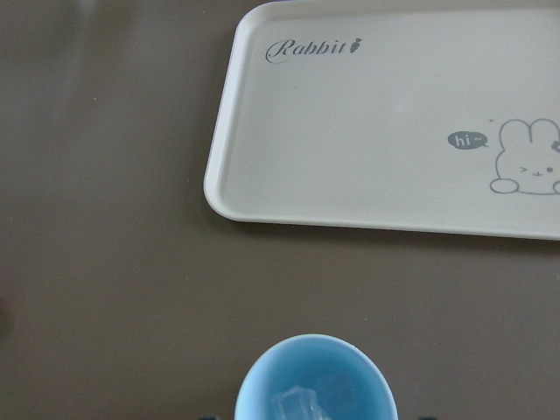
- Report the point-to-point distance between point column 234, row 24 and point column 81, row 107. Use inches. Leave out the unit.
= 6.8
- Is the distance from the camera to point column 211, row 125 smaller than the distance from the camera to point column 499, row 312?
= No
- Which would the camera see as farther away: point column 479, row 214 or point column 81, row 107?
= point column 81, row 107
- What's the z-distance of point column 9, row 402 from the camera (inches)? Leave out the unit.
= 11.9
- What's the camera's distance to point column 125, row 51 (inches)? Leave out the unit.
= 16.4
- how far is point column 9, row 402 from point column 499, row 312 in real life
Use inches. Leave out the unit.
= 14.1
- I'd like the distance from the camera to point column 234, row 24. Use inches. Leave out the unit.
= 15.8
